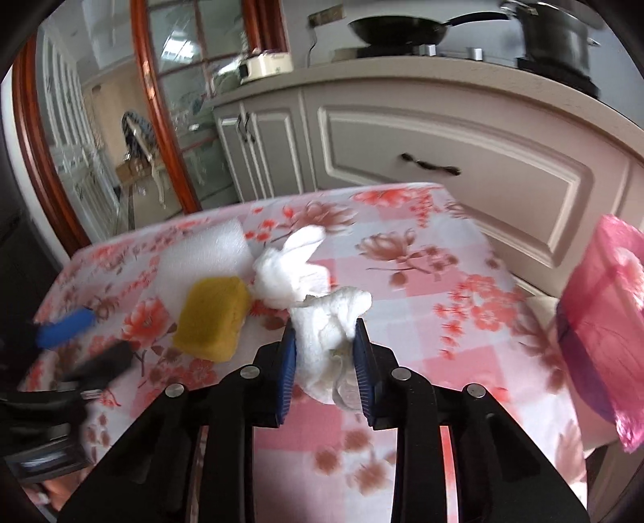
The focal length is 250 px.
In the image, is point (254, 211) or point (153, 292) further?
point (254, 211)

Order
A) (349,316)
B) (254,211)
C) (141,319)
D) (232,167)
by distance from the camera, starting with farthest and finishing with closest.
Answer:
(232,167) → (254,211) → (141,319) → (349,316)

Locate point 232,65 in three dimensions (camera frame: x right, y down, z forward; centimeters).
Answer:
(-55.1, -120.8, 105.7)

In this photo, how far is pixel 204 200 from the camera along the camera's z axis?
1.404 m

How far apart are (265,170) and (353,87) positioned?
0.591 m

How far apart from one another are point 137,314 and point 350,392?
0.780 ft

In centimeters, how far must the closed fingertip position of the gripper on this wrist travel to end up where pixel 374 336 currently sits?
5.5

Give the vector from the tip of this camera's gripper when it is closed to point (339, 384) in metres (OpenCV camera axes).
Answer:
(0.007, 0.020, -0.020)

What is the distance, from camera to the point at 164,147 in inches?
39.60

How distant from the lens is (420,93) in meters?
0.334

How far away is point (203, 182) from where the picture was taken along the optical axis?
1.342 m

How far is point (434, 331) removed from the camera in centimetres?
16.3

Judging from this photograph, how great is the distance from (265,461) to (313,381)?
6.9 centimetres

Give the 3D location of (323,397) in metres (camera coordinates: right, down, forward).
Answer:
(0.000, 0.067, 0.114)

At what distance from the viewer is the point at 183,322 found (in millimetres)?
160

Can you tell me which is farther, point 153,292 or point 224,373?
point 153,292

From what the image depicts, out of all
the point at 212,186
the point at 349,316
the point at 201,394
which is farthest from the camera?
the point at 212,186

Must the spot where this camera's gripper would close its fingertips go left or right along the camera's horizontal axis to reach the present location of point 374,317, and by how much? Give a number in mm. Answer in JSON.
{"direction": "right", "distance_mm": 38}

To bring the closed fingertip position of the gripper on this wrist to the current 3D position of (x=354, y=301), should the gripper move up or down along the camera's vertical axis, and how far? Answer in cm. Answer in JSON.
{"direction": "up", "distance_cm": 2.1}

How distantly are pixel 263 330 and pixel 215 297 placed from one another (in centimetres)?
4.5

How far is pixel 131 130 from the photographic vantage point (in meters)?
1.596

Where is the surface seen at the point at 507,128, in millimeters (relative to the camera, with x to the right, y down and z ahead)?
(283, -212, 258)

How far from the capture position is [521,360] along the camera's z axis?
0.421 feet

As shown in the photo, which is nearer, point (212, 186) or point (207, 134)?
point (207, 134)

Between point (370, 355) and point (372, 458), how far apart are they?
78 millimetres

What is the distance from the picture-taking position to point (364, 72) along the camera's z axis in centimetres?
36.1

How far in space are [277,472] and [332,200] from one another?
0.986 ft
